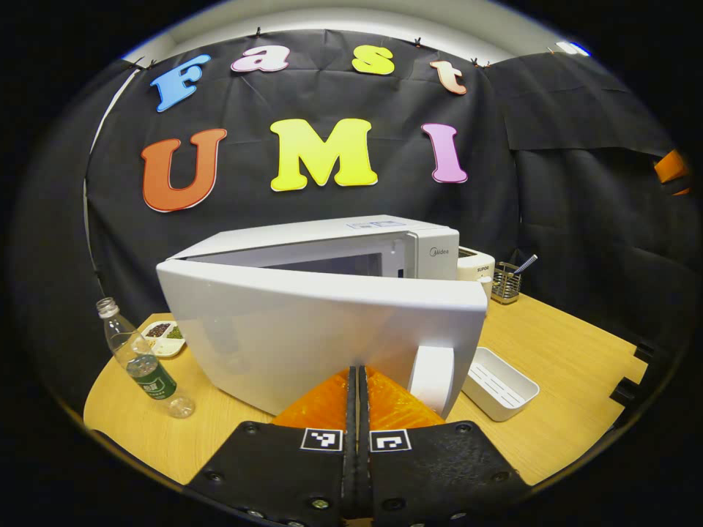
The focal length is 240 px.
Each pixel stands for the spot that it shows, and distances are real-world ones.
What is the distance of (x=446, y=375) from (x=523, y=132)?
1.133 metres

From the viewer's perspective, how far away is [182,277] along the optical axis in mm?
172

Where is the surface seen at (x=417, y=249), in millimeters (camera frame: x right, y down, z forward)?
(84, -20, 292)

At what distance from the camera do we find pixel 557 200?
2.155 feet

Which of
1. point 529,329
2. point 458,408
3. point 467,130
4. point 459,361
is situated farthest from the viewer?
point 467,130

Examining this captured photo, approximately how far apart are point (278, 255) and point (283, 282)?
13.5 centimetres

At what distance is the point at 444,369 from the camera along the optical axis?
4.20 inches

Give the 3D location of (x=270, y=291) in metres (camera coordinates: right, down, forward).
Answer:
(-0.052, 0.020, 0.141)

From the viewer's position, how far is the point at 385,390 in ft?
0.348

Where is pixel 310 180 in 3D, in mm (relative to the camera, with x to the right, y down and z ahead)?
(-131, -294, 680)

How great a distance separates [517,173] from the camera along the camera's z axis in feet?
2.588

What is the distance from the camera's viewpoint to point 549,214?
2.251ft

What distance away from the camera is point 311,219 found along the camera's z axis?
27.67 inches

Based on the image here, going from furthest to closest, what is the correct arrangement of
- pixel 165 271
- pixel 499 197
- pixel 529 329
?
pixel 499 197
pixel 529 329
pixel 165 271

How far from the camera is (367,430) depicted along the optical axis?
0.070 meters

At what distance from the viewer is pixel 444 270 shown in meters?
0.310

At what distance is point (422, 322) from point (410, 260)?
0.195m

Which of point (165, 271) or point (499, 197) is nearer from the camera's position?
point (165, 271)

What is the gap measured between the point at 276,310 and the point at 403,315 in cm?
8.1

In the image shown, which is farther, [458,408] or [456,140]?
[456,140]

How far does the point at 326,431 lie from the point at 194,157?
803mm

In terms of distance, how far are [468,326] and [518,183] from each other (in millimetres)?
1073

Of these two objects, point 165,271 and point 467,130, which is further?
point 467,130
